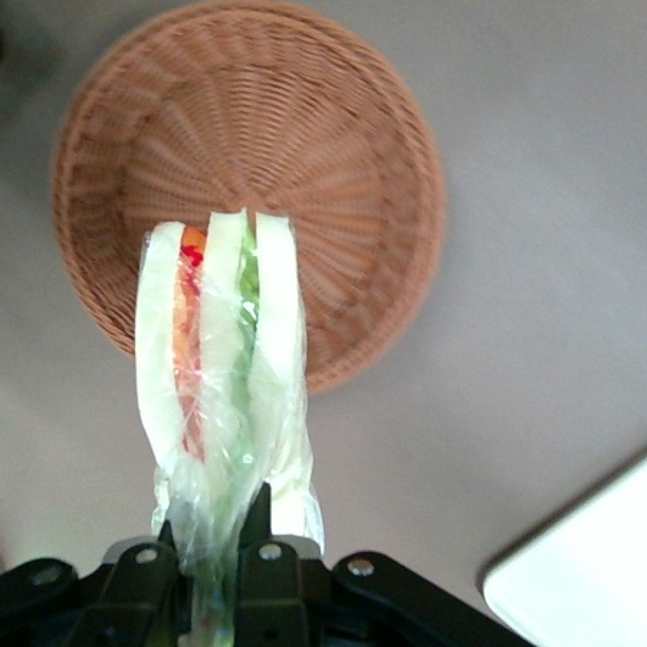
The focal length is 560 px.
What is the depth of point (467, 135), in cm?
42.9
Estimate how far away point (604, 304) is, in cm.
45.6
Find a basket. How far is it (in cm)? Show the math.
Pixel: (230, 104)
Edge pixels: (58, 147), (443, 227)
Apparent span = sqrt((443 - 58)^2 + (227 - 147)^2) = 393 px
Actual span: about 28.8 cm
Depth = focal length * actual span / apparent span = 560 * 28.8 / 393 = 41.0 cm
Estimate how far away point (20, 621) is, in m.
0.097
